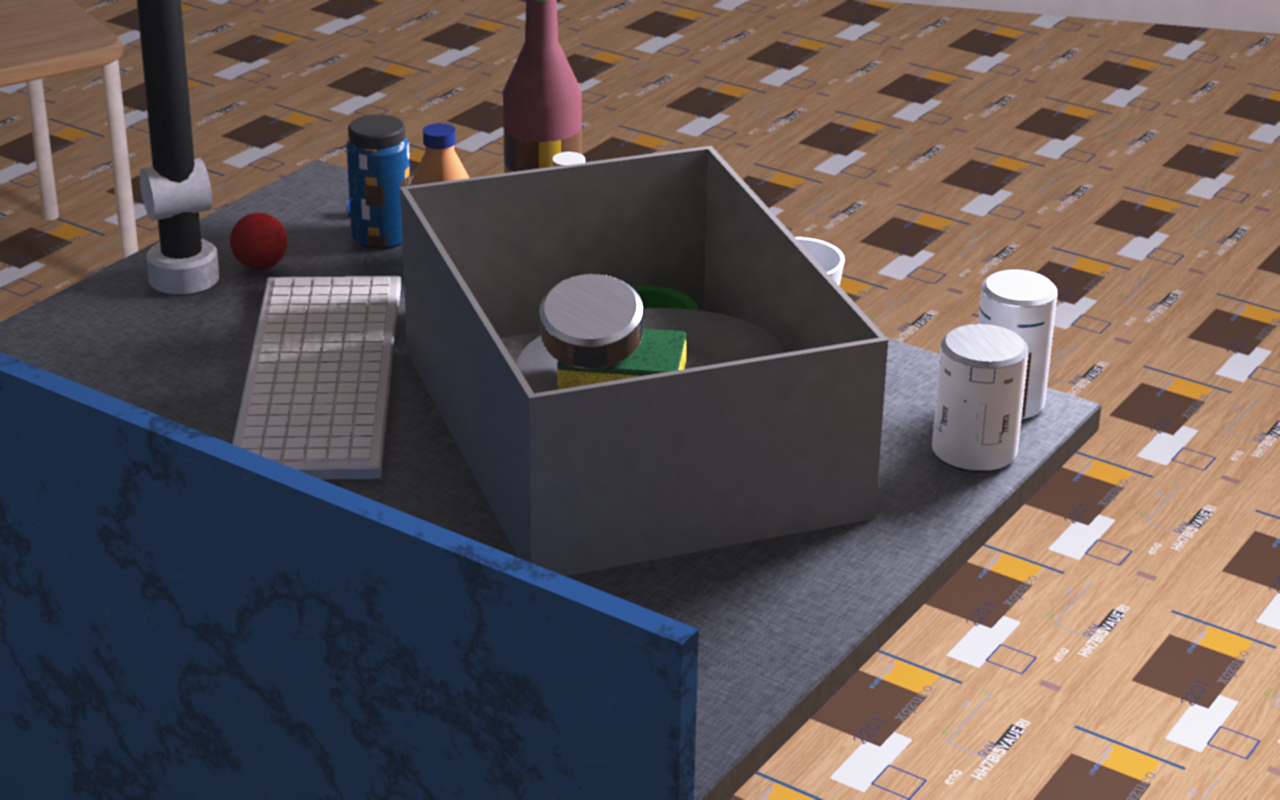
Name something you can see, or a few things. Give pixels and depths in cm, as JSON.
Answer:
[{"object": "keyboard", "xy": [321, 375], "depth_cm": 214.8}]

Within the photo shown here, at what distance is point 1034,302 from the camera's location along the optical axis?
2064 mm

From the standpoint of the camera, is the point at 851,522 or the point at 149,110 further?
the point at 149,110

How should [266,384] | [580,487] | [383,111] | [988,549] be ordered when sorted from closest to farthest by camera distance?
[580,487] < [266,384] < [988,549] < [383,111]

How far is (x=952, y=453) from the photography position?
204.3cm

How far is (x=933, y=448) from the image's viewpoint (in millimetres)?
2069

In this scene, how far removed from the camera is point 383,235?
2394mm

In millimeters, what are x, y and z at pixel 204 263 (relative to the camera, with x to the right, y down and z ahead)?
(-424, -133, 2307)

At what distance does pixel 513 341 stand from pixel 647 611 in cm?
69.8

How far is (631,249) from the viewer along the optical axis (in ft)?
7.359

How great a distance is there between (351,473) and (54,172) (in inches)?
103.13

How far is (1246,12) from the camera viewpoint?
16.843 ft

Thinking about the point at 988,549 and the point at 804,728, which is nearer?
the point at 804,728

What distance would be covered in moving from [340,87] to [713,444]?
308.0 centimetres

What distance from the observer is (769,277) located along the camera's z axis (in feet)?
6.945

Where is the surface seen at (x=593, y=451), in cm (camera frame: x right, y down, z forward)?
(-3.6, 4.0, 185.4)

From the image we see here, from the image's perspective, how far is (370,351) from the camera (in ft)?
7.182

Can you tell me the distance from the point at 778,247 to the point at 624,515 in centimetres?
32.4
